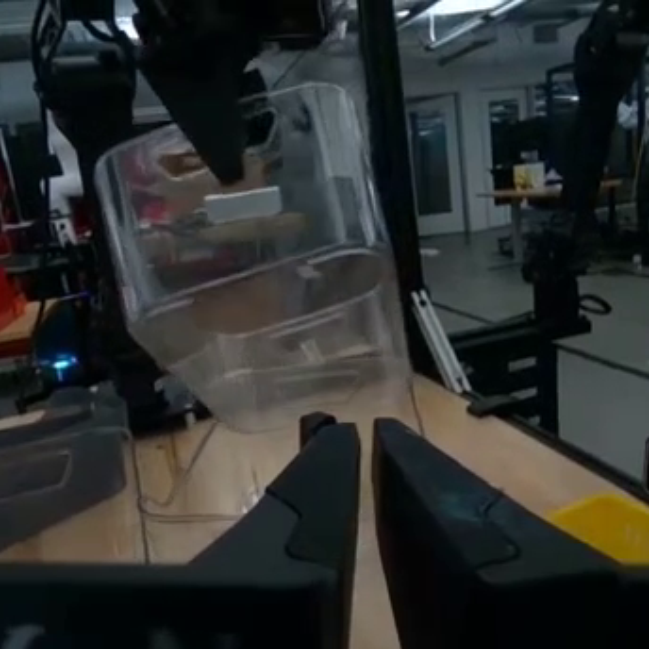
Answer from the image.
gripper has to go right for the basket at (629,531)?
Yes
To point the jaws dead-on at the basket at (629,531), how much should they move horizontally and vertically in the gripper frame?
0.170 m right, 0.167 m down
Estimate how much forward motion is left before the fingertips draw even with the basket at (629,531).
Around 0.200 m
